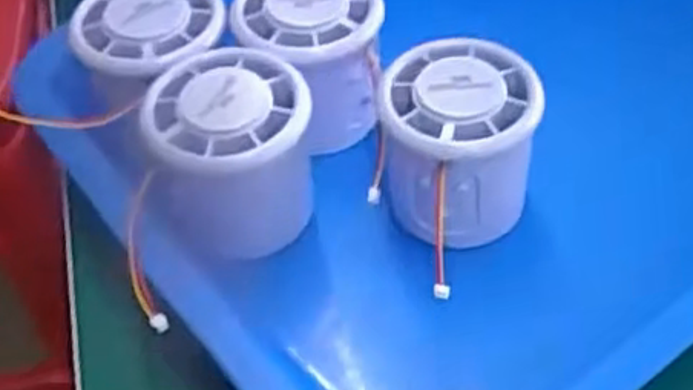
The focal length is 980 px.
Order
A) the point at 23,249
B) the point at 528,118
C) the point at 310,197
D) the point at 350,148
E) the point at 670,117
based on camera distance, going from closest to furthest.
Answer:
the point at 528,118 → the point at 310,197 → the point at 350,148 → the point at 670,117 → the point at 23,249

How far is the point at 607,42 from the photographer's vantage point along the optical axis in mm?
480

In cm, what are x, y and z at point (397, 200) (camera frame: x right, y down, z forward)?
(1.8, 0.2, 35.1)

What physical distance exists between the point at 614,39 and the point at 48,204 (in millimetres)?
562

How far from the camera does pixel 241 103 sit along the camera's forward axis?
334mm

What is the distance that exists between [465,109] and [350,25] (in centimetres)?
6.2

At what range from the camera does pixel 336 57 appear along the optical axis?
14.03 inches

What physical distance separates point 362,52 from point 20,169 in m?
0.566

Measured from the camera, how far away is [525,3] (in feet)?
1.634

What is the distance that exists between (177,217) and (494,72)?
12.2 cm

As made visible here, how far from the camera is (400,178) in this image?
0.343 metres

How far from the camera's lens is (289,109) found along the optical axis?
1.090ft

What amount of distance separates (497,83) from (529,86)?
1.1 cm

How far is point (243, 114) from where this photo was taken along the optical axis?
0.331 meters

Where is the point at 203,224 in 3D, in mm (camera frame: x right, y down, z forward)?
(-50, 10, 352)

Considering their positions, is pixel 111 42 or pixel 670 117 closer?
pixel 111 42

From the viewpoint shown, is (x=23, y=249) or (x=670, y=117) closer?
(x=670, y=117)

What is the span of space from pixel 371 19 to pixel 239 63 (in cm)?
5.2

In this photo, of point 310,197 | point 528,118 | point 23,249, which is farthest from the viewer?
point 23,249

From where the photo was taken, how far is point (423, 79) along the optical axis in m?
0.338

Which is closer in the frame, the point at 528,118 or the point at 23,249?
the point at 528,118

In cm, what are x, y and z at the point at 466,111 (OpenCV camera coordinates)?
(4.0, -2.8, 32.7)

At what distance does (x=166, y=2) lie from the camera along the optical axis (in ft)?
1.222
